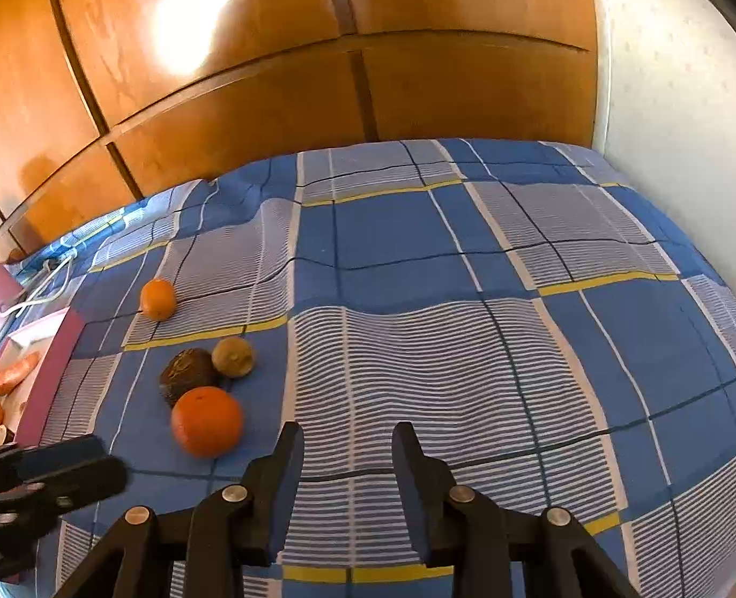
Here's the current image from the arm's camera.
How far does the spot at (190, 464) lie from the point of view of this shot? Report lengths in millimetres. Approximately 147 millimeters.
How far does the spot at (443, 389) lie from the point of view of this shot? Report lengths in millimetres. Approximately 163 millimeters.
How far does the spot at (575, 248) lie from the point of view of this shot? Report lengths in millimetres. Approximately 232 millimeters.
